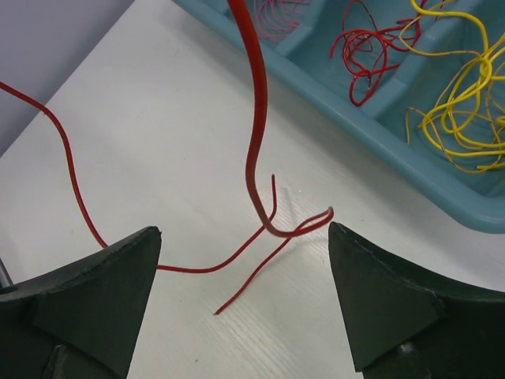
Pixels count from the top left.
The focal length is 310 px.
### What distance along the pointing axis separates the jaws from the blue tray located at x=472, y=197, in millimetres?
34 mm

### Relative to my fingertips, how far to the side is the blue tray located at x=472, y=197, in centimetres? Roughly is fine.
right: 14 cm

